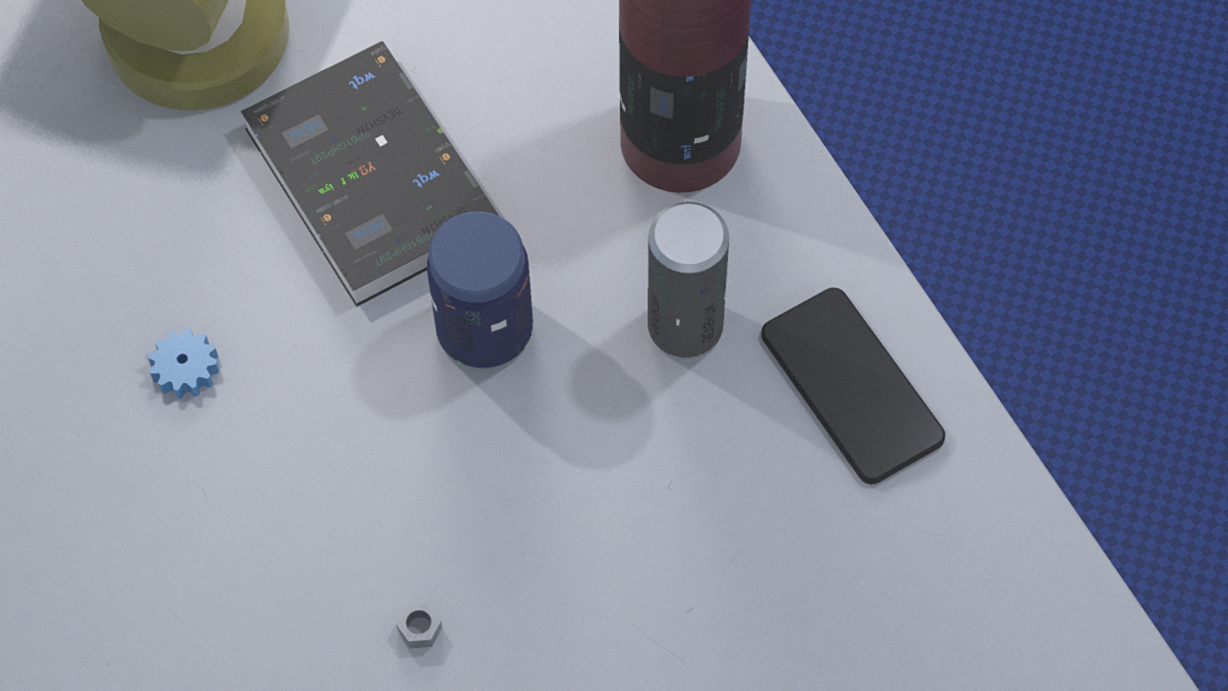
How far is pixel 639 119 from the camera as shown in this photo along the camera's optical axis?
1814mm

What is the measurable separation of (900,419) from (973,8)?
1332mm

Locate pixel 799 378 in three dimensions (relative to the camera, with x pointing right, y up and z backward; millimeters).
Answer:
(128, -23, -1805)

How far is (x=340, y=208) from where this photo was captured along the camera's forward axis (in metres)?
1.849

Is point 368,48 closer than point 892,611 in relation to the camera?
No

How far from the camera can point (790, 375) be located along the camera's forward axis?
1.808 meters

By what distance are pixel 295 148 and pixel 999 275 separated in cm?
119.5

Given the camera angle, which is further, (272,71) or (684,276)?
(272,71)

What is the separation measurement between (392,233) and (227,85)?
6.85 inches

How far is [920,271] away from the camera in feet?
9.434

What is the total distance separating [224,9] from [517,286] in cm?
30.3

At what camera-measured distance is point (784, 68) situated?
9.822 feet

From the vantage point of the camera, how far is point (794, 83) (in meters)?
2.985

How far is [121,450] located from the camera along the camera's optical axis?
5.885 feet

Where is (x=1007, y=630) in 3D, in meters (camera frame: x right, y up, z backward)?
(0.260, -0.188, -1.731)

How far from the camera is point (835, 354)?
181.3 cm

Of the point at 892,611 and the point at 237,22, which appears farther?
the point at 237,22
